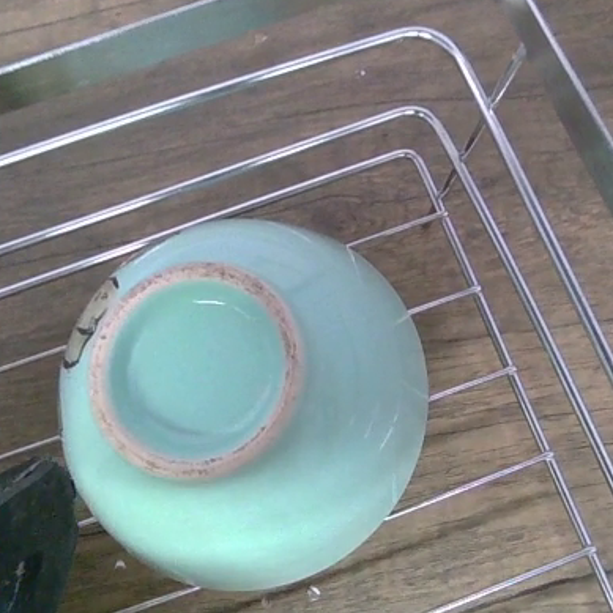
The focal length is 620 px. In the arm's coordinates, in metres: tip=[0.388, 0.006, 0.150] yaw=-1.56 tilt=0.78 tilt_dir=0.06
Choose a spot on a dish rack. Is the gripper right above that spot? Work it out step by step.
Dish rack: pixel (32, 93)
Going straight down, the gripper lands at: (362, 496)
Gap right in the image ≈ -0.082 m
Gap up in the image ≈ 0.096 m
Image right, in the arm's axes = (cos(yaw), sin(yaw)) = (cos(-1.56), sin(-1.56)) = (0.011, -1.000)
Image up, in the arm's axes = (-sin(yaw), cos(yaw)) = (1.000, 0.011)
Move = gap right × image right + gap up × image up = -0.082 × (0.011, -1.000) + 0.096 × (1.000, 0.011) = (0.095, 0.083) m
New position = tip + move = (0.388, 0.006) + (0.095, 0.083) = (0.483, 0.089) m
Distance to move = √(0.095² + 0.083²) = 0.126 m
Lined up (within 0.02 m)? 0.126 ≥ 0.02, so no
